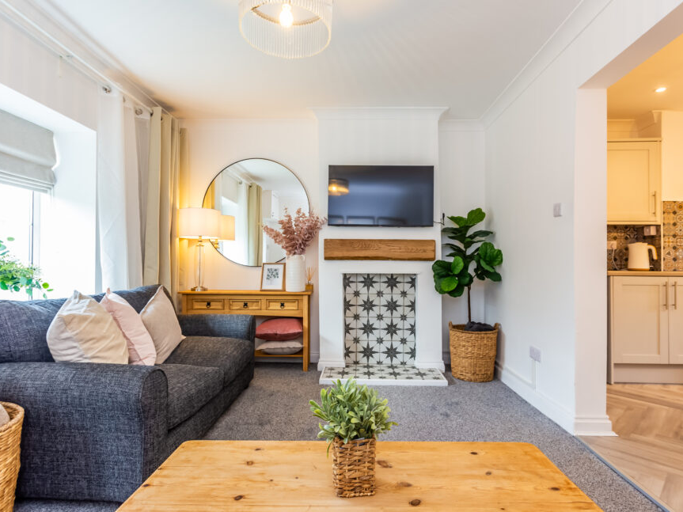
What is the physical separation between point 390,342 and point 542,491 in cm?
281

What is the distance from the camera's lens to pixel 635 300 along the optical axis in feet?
10.6

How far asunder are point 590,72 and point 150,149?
128 inches

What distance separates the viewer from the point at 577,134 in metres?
2.30

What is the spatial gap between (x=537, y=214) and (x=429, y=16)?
1.50 m

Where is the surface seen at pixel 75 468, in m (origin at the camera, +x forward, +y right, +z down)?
(1.62, -1.08, 0.86)

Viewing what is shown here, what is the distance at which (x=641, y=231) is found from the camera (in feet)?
12.3

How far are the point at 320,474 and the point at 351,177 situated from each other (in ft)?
9.41

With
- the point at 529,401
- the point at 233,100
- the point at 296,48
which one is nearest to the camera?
the point at 296,48

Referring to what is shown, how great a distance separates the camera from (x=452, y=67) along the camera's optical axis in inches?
113

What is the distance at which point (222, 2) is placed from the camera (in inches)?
84.4

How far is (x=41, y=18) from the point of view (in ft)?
7.50

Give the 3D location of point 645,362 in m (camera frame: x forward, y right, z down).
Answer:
(3.20, 2.50, 0.87)

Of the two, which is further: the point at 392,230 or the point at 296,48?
the point at 392,230

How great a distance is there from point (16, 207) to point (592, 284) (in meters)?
3.77

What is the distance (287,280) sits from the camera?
369 centimetres

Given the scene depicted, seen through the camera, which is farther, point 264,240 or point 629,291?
point 264,240

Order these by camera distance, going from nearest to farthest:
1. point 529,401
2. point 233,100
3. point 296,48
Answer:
point 296,48 < point 529,401 < point 233,100

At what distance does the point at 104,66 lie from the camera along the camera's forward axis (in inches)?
112

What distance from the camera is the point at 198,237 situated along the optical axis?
3719mm

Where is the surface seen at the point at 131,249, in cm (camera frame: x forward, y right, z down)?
(310, -164, -5)

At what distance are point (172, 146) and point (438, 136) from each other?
2.54m

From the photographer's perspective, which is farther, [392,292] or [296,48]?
[392,292]
